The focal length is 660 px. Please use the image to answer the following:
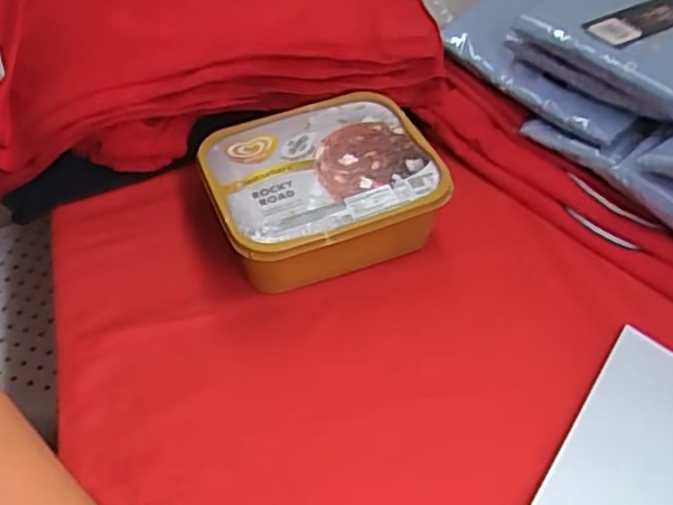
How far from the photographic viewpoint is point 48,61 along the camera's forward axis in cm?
65.6

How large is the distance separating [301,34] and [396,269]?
9.89 inches

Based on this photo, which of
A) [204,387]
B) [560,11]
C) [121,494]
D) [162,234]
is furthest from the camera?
[560,11]

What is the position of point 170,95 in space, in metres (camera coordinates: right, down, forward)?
(-0.154, -0.146, 0.608)

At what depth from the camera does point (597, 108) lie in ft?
2.181

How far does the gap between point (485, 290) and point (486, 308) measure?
2.1 centimetres

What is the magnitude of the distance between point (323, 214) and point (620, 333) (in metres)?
0.262

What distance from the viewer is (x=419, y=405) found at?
52.5cm

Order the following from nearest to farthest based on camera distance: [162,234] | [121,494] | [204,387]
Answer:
[121,494] < [204,387] < [162,234]

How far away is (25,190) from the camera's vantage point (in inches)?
25.10

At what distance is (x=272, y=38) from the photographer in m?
0.641

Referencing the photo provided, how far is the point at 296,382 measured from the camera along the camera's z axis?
0.531m

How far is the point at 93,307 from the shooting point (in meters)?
0.568

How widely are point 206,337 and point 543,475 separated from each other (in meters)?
0.281

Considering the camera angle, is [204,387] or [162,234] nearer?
[204,387]

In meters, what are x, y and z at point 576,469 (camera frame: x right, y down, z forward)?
(0.171, 0.156, 0.487)

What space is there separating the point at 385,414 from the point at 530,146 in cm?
33.4

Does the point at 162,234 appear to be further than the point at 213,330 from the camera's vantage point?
Yes

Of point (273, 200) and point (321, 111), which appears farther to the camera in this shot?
point (321, 111)

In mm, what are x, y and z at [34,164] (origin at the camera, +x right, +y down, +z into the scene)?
(-292, -86, 622)

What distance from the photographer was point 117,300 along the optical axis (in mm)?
576

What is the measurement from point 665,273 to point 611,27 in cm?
22.9

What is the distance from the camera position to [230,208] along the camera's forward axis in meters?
0.562
